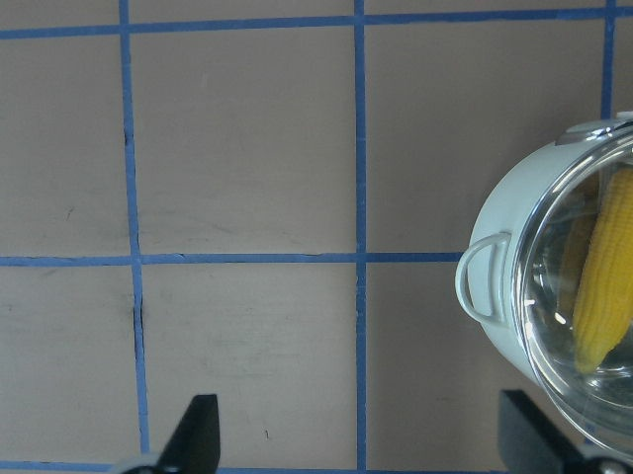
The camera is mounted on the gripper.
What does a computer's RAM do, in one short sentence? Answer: It temporarily holds the data and programs the computer is actively using.
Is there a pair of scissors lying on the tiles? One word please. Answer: No
Please determine how far apart the spot at pixel (19,100) and the corn at pixel (608,277) are. Reply in plain English. Answer: Looks like 59.2 cm.
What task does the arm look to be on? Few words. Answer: Probably handling a lidded pot with food inside
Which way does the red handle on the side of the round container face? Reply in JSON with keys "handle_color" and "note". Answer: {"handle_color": "white", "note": "The side handle is white, not red; it sticks out toward the left of the photo."}
